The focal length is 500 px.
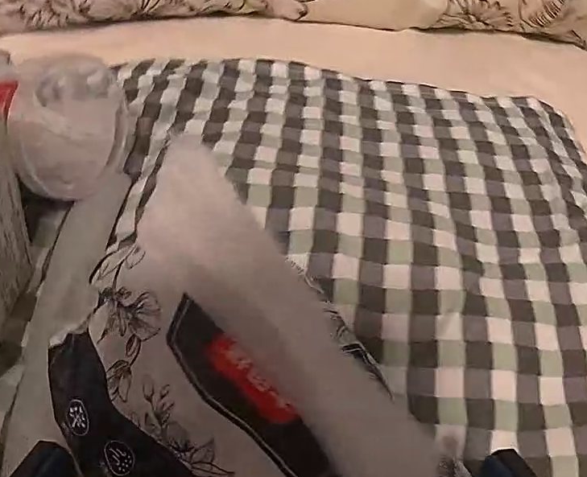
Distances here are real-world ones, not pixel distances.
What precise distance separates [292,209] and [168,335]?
101 millimetres

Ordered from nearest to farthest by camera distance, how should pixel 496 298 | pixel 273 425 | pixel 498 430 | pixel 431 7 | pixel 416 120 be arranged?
pixel 273 425 → pixel 498 430 → pixel 496 298 → pixel 416 120 → pixel 431 7

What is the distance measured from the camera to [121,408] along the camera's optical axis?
112mm

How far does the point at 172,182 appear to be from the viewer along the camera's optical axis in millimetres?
114

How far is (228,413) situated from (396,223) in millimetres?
121

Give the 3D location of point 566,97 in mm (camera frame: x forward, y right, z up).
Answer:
(323, 203, 112)

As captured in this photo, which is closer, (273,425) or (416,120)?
(273,425)

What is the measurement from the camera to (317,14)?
1.211 feet

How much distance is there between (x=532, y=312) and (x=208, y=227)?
12.6 cm

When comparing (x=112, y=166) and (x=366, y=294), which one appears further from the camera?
(x=112, y=166)

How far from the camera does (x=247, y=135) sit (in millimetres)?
232

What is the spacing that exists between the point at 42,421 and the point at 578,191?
247mm

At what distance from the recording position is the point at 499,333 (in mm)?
162

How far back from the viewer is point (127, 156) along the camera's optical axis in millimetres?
225

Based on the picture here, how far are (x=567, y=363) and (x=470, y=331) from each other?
3.8 cm

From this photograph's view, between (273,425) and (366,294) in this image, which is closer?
(273,425)

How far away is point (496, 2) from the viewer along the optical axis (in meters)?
0.358

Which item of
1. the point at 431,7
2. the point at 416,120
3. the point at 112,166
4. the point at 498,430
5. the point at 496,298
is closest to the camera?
the point at 498,430

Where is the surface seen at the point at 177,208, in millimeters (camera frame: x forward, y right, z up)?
(111, -26, 7)

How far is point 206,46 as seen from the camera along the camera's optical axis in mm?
335

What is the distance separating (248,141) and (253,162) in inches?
0.65

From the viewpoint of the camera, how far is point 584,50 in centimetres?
42.3

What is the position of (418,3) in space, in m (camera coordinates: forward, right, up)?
(0.358, 0.099, 0.190)
